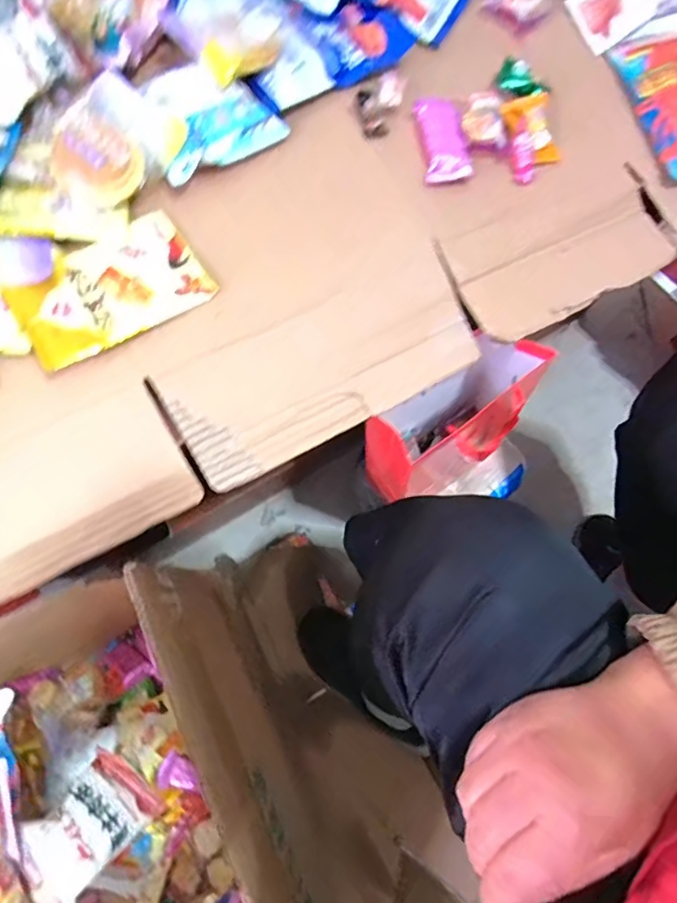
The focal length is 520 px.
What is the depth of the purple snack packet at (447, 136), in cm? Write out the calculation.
Opposite edges: (434, 98), (450, 184)
Real size ≈ 8.4 cm
Size in pixels = √((450 − 434)² + (184 − 98)²) = 87 px
Depth = focal length × real size ÷ size in pixels = 520 × 8.4 ÷ 87 = 50.2 cm
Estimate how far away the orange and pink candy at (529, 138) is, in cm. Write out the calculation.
Opposite edges: (514, 98), (529, 182)
Real size ≈ 8.3 cm
Size in pixels = √((529 − 514)² + (182 − 98)²) = 85 px
Depth = focal length × real size ÷ size in pixels = 520 × 8.3 ÷ 85 = 50.8 cm
